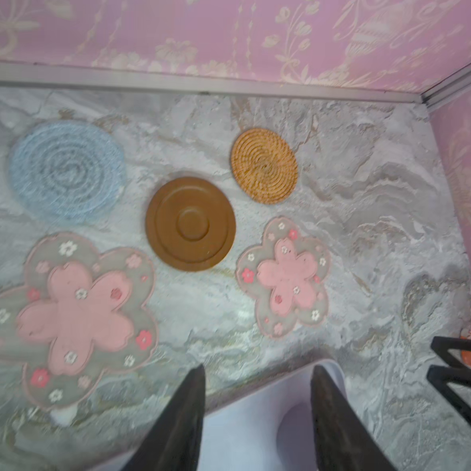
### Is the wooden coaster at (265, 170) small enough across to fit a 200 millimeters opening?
Yes

